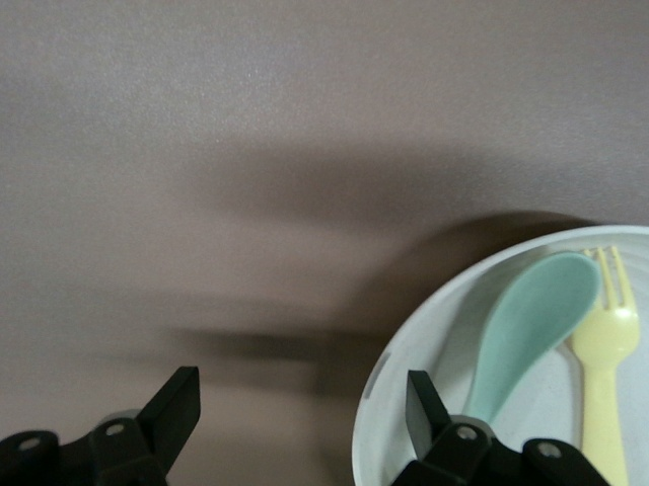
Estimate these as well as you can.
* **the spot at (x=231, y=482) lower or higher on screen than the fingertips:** lower
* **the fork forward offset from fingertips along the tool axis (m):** 0.010
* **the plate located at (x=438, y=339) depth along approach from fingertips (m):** 0.026
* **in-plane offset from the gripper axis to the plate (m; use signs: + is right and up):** 0.064, 0.016
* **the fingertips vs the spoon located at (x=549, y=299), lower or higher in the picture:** lower
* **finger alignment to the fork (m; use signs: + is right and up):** 0.134, 0.022
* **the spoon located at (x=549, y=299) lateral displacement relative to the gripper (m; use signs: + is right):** 0.104
